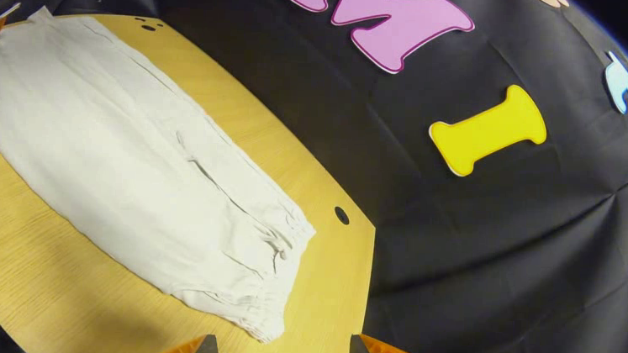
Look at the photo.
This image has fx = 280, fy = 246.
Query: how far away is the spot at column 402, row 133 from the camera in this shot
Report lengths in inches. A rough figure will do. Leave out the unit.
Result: 25
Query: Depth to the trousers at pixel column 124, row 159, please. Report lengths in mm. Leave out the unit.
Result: 276
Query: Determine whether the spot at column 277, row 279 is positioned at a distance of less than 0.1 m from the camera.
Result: No.
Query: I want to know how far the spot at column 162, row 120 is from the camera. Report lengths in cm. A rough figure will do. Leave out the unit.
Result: 38
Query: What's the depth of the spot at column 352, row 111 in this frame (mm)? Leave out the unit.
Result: 674
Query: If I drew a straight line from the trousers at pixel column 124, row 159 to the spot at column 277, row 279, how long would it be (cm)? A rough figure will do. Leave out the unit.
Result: 27
